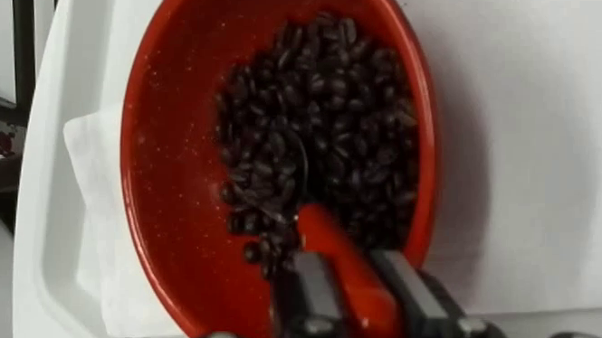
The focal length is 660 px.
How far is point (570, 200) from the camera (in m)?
0.209
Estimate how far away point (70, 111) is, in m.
0.418
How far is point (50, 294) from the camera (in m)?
0.444
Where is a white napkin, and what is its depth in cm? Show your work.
Pixel: (136, 318)
Edges: (86, 116), (145, 337)
Apparent span = √((145 − 86)² + (337 − 116)²) = 229 px
True span ≈ 13.7 cm
Depth = focal length × true span ÷ apparent span = 660 × 13.7 ÷ 229 = 39.5 cm
